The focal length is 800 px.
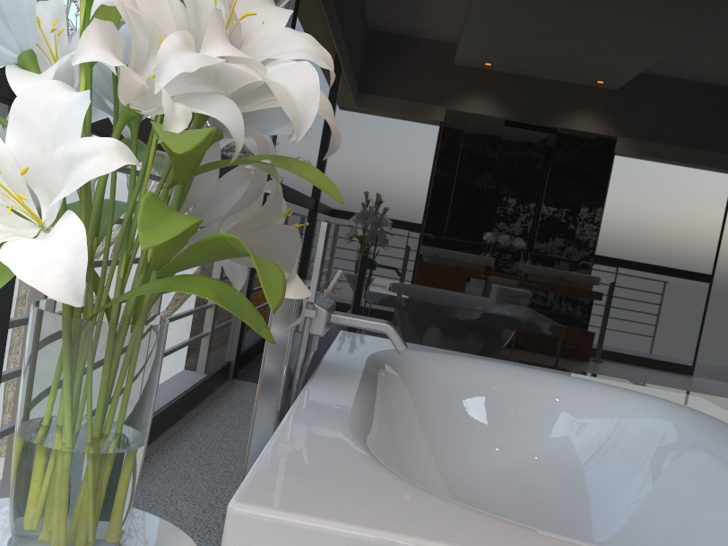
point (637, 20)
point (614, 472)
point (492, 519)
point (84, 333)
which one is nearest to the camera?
point (84, 333)

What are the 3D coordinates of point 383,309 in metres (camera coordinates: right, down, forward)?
(0.10, 0.19, 4.11)

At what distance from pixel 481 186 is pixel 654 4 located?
1215mm

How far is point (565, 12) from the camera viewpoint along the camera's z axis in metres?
4.01

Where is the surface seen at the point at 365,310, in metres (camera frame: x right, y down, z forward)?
(0.01, 0.20, 4.12)

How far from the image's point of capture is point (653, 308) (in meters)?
4.05

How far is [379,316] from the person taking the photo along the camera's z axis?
13.5 feet

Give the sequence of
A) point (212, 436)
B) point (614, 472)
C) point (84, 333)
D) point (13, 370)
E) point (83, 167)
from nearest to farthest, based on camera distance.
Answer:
point (83, 167) → point (84, 333) → point (614, 472) → point (212, 436) → point (13, 370)

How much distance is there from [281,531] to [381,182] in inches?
126

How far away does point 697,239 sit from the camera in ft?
13.2

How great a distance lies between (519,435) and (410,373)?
0.44m

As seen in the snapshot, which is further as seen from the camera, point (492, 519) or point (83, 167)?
point (492, 519)

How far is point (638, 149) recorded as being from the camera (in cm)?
402

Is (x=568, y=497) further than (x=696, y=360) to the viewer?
No

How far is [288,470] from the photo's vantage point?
117 cm

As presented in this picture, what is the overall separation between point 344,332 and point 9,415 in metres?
13.7

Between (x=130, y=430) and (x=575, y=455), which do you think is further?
(x=575, y=455)

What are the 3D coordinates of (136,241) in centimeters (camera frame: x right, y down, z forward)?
(-24, -3, 83)

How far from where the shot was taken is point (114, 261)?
2.68 ft

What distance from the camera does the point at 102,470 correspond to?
0.78 m

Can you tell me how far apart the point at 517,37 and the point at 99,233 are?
138 inches

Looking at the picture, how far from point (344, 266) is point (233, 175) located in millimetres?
3206

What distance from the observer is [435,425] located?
104 inches
